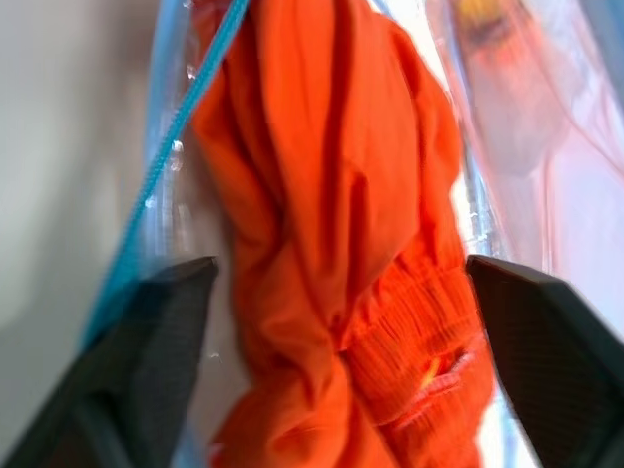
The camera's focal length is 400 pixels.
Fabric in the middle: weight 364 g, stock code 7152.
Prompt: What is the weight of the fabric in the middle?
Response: The fabric in the middle weighs 364 g.

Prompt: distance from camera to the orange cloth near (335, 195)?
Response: The depth is 4.0 inches.

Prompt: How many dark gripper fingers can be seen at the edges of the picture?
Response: Two dark gripper fingers can be seen, one on each side.

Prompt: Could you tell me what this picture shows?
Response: It is a close-up of crumpled bright orange-red fabric between two blurry dark gripper fingers, with a teal cord-like strip on the left and clear and pinkish see-through material around it.

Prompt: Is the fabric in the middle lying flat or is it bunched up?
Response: It is bunched up, with lots of creases and folds.

